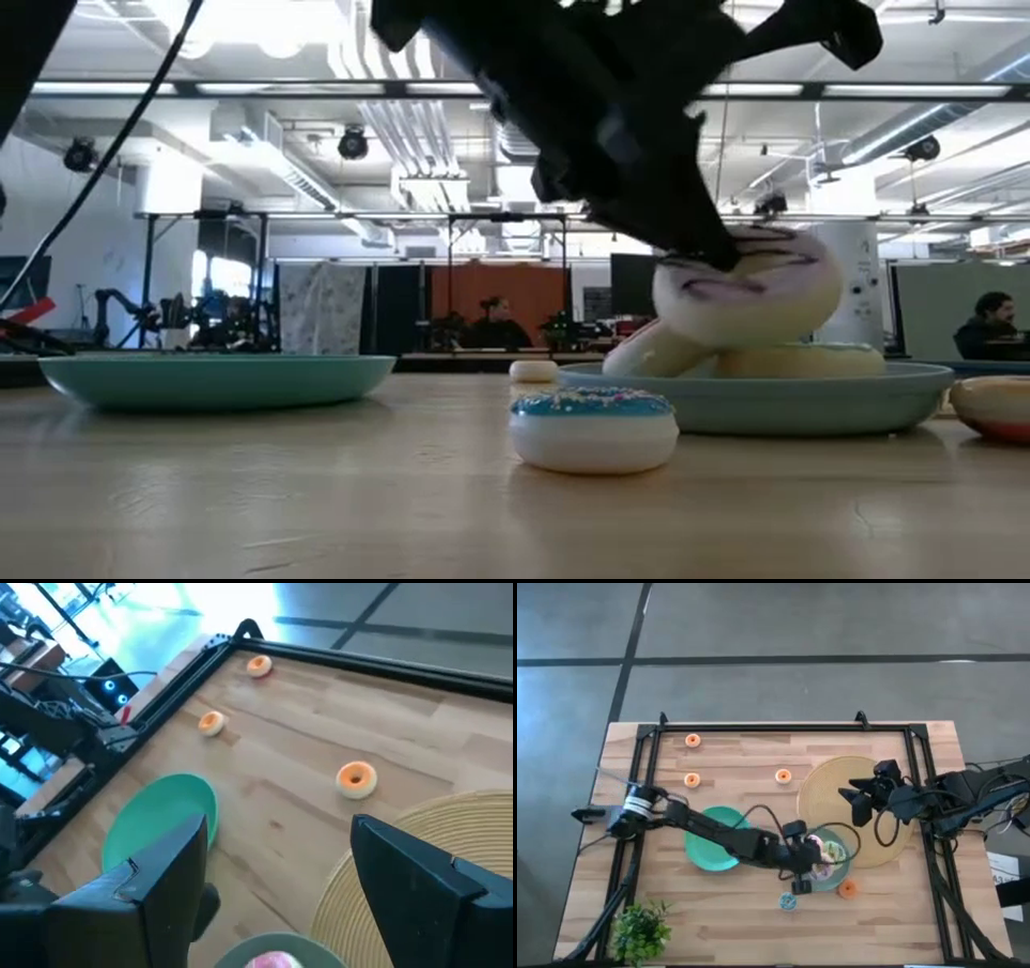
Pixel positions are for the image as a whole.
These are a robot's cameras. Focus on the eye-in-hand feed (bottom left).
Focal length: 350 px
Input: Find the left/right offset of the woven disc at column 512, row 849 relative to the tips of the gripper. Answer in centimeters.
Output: right: 22.8 centimeters
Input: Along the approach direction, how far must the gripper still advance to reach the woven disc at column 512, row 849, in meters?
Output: 0.179 meters
